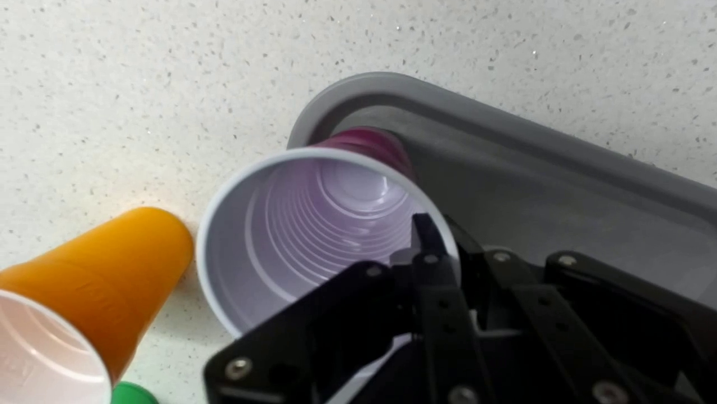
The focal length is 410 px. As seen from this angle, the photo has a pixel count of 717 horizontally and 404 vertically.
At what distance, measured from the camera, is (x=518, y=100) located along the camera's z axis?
0.771 ft

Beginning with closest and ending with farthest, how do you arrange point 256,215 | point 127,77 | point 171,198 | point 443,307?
point 443,307, point 256,215, point 127,77, point 171,198

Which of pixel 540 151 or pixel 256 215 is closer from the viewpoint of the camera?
pixel 256 215

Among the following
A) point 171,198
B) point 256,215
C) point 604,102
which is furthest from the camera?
point 171,198

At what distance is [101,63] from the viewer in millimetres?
251

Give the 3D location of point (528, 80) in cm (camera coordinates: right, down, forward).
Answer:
(9.4, -6.6, 23.0)

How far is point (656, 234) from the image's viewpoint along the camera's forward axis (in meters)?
0.257

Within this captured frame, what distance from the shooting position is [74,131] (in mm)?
272

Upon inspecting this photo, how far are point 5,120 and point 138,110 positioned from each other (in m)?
0.096

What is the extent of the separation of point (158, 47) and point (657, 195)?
309 mm

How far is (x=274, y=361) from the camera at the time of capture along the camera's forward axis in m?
0.087

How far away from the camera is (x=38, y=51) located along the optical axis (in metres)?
0.252

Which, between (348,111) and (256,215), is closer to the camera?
(256,215)

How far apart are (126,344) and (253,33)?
18.0cm

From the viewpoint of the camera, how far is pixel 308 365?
0.087 m

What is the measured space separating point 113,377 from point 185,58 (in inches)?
6.95

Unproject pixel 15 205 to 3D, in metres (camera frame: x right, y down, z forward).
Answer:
(-0.254, 0.006, 0.300)

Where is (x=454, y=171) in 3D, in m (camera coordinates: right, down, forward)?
(0.057, -0.016, 0.254)

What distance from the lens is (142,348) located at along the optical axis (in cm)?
34.6

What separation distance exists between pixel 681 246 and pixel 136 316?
1.074 feet

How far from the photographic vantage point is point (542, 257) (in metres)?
0.272

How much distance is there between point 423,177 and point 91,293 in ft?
0.620
